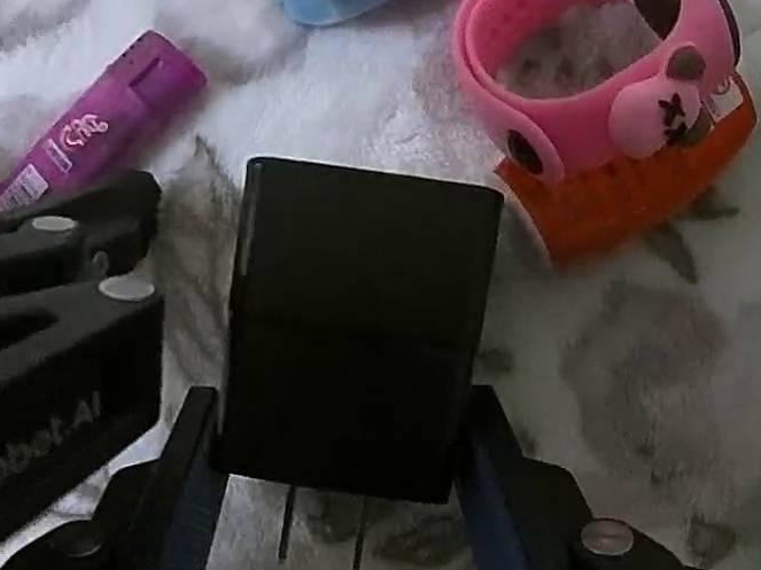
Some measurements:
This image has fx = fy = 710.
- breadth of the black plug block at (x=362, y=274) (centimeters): 4
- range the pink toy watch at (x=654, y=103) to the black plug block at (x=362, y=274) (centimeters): 5
